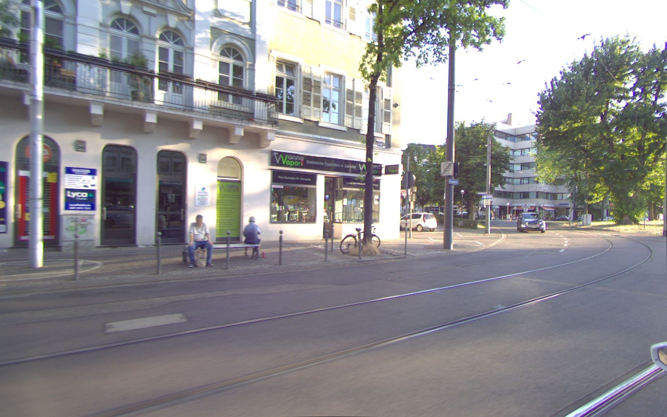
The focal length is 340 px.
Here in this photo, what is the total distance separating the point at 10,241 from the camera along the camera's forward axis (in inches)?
397

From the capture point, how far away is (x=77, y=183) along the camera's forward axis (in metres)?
10.7

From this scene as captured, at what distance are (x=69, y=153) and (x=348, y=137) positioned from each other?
1081 cm

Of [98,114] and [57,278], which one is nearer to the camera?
[57,278]

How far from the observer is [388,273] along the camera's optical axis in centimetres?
845

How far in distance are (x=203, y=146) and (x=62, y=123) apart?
4.12 metres

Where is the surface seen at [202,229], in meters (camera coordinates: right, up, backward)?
(-3.59, -0.48, -9.21)

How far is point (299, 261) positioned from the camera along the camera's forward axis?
981 cm

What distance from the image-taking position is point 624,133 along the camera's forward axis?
125 ft

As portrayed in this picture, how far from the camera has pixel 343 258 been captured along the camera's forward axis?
10673 mm

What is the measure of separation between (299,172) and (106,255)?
783 centimetres

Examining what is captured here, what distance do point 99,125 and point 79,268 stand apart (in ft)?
17.5

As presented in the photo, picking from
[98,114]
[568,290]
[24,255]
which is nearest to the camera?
[568,290]

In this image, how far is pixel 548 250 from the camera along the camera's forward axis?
1369 centimetres

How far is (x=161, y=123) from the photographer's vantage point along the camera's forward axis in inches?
472

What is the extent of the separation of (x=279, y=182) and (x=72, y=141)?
7.04m

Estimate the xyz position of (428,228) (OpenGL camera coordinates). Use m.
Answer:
(7.74, -1.44, -28.78)

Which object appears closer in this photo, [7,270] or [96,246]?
[7,270]

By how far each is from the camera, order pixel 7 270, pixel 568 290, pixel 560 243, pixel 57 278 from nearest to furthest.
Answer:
pixel 568 290 → pixel 57 278 → pixel 7 270 → pixel 560 243

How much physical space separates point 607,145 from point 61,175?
156 feet

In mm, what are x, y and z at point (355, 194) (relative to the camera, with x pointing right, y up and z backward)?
(1157, 922, -20091)

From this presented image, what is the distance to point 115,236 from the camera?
38.1 feet

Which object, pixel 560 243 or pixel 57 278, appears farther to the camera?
pixel 560 243
